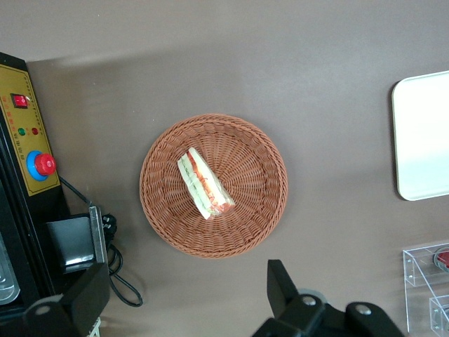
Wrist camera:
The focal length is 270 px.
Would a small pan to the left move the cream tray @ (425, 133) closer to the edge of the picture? yes
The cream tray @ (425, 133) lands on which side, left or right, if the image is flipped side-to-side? left
